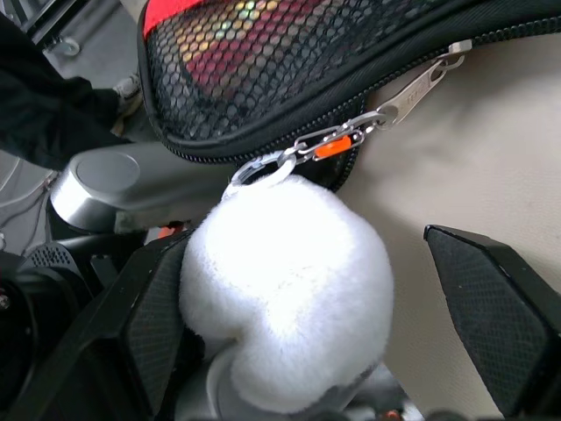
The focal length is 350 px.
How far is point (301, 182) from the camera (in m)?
0.091
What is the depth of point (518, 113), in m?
0.116
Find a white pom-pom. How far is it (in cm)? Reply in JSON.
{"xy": [287, 271], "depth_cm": 7.7}
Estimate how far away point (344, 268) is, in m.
0.078
